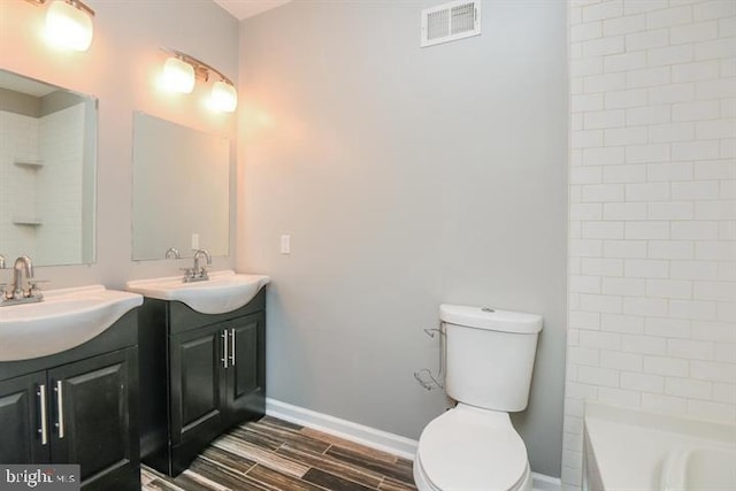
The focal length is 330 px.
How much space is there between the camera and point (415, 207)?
1.76 meters

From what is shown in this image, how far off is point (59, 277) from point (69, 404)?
0.58 metres

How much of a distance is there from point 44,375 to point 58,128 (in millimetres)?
1088

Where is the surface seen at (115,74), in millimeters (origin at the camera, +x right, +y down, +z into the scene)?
(-1290, -876, 1691)

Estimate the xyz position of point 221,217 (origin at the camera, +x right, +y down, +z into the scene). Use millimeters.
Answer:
(-1001, -189, 2260)

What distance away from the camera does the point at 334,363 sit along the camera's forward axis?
2006 millimetres

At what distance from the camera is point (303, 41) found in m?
2.07

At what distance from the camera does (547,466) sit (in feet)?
4.97

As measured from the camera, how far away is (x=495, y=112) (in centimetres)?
158

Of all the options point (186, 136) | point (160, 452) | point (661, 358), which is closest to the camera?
point (661, 358)

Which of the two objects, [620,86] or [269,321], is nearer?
[620,86]

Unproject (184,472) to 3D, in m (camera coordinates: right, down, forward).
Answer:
(-0.92, 1.13, 1.66)

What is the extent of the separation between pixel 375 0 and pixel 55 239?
200cm

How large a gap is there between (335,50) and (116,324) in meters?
1.82

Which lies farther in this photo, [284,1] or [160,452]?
[284,1]

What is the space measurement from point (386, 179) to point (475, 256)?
2.05 feet

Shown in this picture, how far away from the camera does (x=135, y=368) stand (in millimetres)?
1473

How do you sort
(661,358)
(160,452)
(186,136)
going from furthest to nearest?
(186,136) > (160,452) > (661,358)

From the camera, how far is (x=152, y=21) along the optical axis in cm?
183

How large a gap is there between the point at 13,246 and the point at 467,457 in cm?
197

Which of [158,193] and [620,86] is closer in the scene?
[620,86]

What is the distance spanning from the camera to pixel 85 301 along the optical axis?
1415 mm

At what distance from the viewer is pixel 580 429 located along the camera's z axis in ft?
4.41
